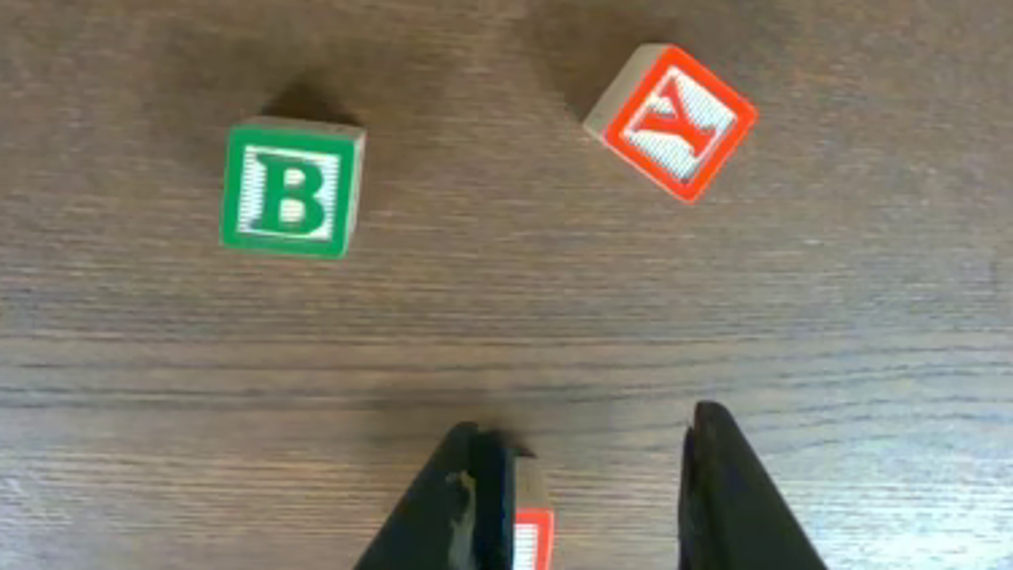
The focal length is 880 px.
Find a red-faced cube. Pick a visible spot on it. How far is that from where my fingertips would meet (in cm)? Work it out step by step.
Where the fingertips would meet: pixel (556, 469), depth ≈ 9.5 cm
Red-faced cube: pixel (668, 117), depth ≈ 22.3 cm
Ahead = object depth − fingertip depth = 22.3 − 9.5 = 12.8 cm
Right of the fingertips ≈ 2.7 cm
Down from the fingertips ≈ -4.4 cm
Distance = √(ahead² + right² + down²) = √(12.8² + 2.7² + (-4.4)²) = 13.8 cm
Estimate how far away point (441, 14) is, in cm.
24.2
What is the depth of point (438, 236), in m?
0.249
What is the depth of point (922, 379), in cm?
27.5
